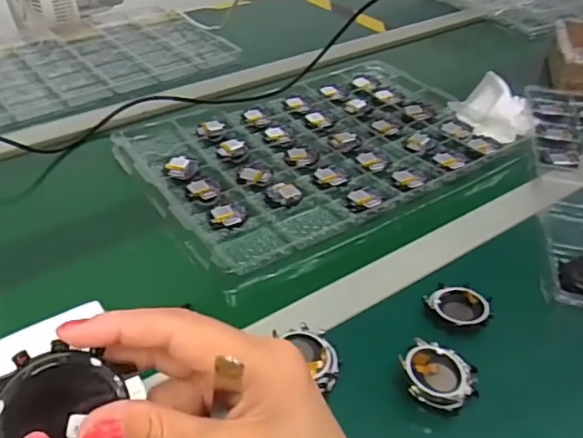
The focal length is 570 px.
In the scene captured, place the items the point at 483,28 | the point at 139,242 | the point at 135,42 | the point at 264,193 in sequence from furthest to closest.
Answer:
1. the point at 483,28
2. the point at 135,42
3. the point at 264,193
4. the point at 139,242

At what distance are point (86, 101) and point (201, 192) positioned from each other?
0.284 m

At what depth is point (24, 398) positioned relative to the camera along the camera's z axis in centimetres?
19.0

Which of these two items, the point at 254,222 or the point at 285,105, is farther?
the point at 285,105

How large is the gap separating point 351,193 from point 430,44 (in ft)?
2.068

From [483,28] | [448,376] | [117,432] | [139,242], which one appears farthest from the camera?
[483,28]

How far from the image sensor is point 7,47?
949 mm

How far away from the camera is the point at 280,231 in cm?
58.9

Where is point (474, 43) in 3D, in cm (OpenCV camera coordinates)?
(35.5, -34.2, 110.5)

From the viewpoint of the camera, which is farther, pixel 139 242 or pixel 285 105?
pixel 285 105

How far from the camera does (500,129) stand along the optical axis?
0.744 meters

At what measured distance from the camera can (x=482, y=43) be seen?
3.587 feet

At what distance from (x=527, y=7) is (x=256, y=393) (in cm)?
103.8

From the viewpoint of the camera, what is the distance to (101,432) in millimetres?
188

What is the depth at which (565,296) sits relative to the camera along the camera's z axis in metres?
0.503

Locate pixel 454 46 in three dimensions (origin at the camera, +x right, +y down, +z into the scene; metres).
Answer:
(0.324, -0.342, 1.127)

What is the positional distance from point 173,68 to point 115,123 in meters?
0.175

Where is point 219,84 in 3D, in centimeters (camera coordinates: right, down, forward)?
(-10.6, -19.8, 83.3)

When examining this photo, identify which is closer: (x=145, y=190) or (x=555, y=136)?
(x=145, y=190)

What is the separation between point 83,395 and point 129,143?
0.540 m

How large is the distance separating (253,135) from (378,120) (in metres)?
0.171

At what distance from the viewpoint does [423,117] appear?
76.9 centimetres

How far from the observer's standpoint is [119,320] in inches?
7.86
